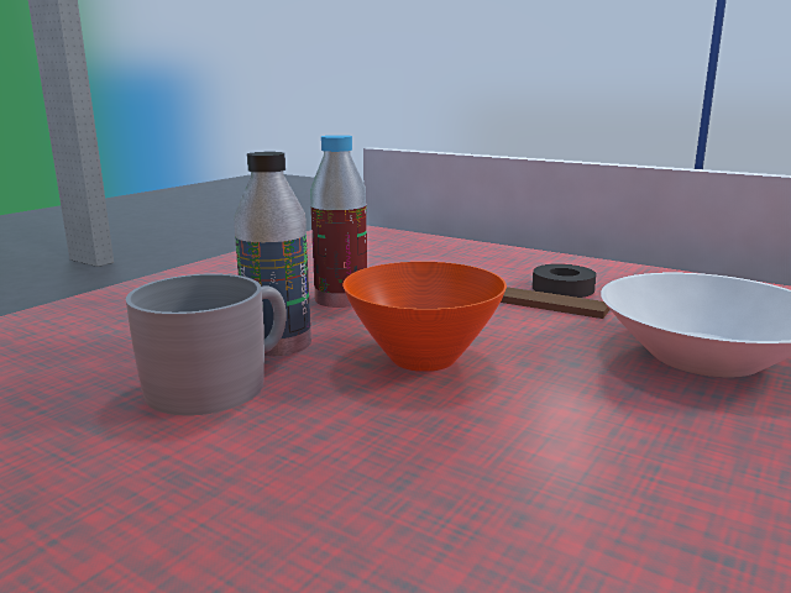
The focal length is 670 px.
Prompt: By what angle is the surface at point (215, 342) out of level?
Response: 89 degrees.

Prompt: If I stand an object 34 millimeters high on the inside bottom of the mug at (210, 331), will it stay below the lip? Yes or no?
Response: Yes.

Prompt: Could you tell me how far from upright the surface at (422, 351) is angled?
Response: 34 degrees.

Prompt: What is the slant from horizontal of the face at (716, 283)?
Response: 49 degrees.

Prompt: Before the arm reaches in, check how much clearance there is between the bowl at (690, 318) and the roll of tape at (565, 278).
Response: 83 millimeters.

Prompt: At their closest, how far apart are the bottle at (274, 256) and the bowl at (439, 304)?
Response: 37 millimeters.

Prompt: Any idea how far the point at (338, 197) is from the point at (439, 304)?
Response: 148 millimeters.

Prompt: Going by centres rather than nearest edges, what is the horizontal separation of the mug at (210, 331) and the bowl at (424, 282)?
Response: 174 millimeters.

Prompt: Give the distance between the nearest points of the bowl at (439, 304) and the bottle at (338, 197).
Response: 83 millimeters.

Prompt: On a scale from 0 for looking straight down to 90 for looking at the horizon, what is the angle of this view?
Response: 72 degrees.

